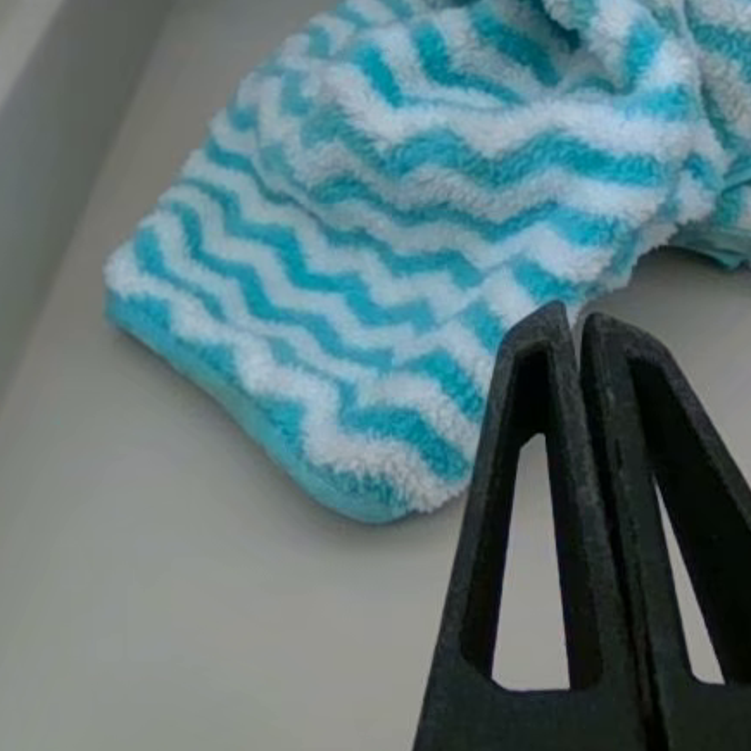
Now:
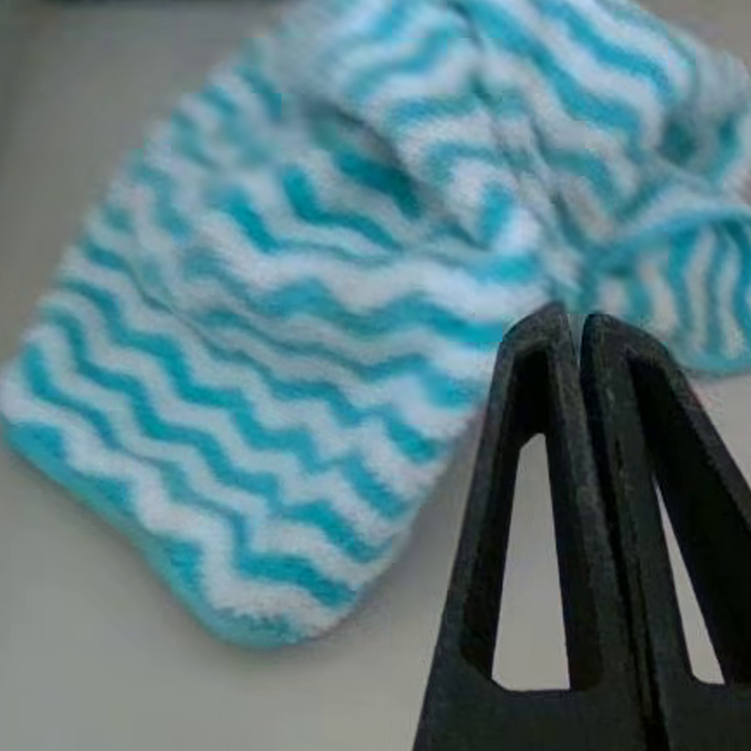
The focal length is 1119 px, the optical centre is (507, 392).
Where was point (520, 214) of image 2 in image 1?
[670, 54]
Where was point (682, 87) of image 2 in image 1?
out of view
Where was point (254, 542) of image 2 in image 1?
[362, 400]
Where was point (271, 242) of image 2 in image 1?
[402, 97]
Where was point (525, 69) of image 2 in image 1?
out of view
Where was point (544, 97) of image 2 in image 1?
out of view
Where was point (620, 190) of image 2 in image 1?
out of view
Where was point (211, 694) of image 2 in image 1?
[304, 571]
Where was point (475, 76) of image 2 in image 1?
out of view
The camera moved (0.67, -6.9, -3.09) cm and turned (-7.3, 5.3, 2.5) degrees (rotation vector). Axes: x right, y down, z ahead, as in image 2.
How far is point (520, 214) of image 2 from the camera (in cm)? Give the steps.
Same point in image 1: (670, 54)
Lens distortion: small
Corrected for the turn = (670, 54) rotated by (7.3, -5.3, -2.5) degrees = (552, -110)
Shift in y = -110 − 214 = -324 px
Pixels from centre = -110 − 392 = -502 px
Depth = (focal length × move down − pixels from centre × move ahead) / shift = (1119 × (-6.9) − (-502) × (-3.09)) / (-324) = (-7721.1 − 1551.18) / (-324) = -9272.28 / (-324) = 28.6 cm
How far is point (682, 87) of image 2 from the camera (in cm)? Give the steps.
Same point in image 1: out of view, so can't triangulate
Depth ≈ 32.7 cm
